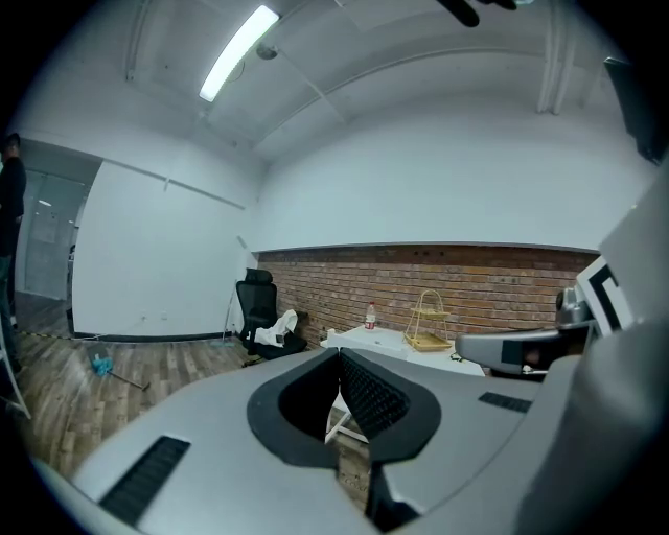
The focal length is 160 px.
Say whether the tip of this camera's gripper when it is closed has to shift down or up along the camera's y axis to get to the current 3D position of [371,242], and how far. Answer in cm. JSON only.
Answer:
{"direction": "up", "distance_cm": 26.4}

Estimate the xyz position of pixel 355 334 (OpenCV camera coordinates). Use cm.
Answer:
(12.4, 42.8, 99.7)

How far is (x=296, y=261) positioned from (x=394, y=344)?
4.502 ft

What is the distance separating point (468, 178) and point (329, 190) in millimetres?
1211

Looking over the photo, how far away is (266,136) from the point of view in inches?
70.47

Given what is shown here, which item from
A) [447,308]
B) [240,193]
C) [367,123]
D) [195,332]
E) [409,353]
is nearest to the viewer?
[409,353]

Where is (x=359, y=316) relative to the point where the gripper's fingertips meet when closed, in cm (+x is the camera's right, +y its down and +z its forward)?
(17.9, 33.8, 120.0)

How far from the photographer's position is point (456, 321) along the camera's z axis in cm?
90.4

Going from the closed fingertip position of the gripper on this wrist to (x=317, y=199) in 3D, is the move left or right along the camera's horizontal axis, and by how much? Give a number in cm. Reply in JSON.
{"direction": "left", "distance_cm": 21.7}

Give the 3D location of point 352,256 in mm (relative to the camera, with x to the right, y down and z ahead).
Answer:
(142, -123, 1415)

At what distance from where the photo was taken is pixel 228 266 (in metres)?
2.052

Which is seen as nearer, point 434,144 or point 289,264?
point 434,144

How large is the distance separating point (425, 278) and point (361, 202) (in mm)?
810

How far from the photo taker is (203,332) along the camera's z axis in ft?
5.689

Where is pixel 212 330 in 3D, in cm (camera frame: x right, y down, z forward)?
(-178.2, 87.1, 185.0)

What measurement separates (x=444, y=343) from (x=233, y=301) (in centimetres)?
256.3

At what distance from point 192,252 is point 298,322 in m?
1.654

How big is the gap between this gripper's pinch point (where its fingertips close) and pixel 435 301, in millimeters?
1137

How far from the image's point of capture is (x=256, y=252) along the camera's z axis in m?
2.172

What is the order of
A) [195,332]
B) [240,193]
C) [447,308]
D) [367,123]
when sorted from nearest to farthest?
[447,308] < [367,123] < [195,332] < [240,193]

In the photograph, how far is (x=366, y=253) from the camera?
1345 mm

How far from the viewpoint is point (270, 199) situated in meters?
2.128

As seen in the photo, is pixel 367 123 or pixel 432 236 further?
pixel 367 123

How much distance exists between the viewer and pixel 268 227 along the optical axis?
2.036 meters

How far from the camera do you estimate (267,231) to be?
6.665ft

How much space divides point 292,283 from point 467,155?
2.066 metres

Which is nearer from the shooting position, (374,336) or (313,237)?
(374,336)
